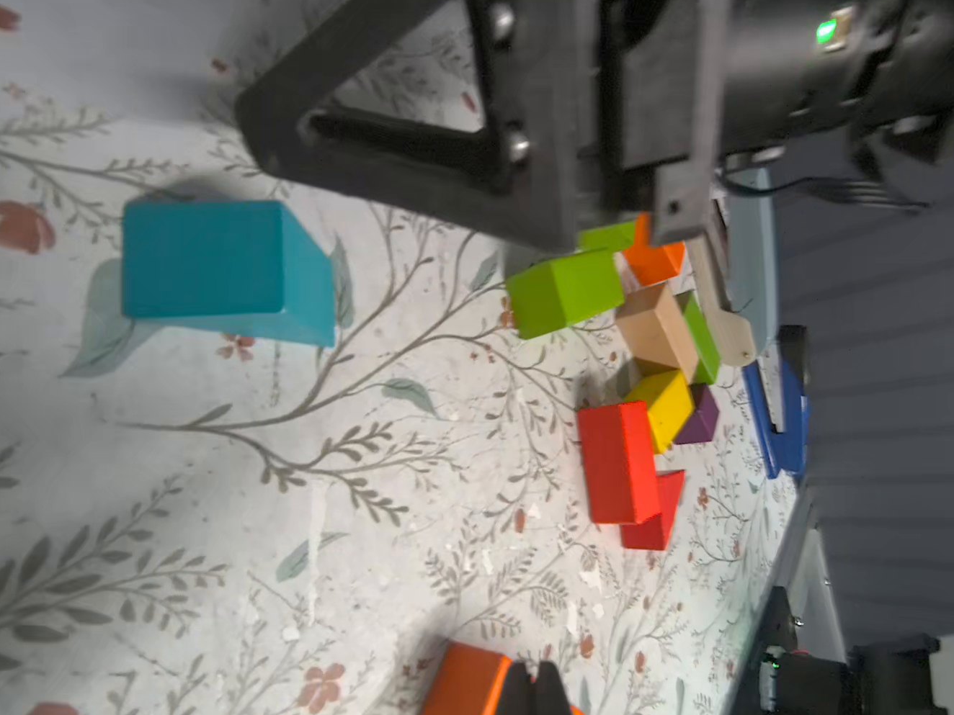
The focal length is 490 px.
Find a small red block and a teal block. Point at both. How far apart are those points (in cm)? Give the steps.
Small red block: at (613, 428), depth ≈ 25.7 cm
Teal block: at (224, 266), depth ≈ 12.5 cm
Difference in the image plane ≈ 13.1 cm
Depth difference = 25.7 − 12.5 = 13.2 cm
Straight-line distance = √(difference in the image plane² + depth difference²) = √(13.1² + 13.2²) = 18.6 cm
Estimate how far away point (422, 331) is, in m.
0.198
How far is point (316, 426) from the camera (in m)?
0.159
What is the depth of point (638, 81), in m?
0.093
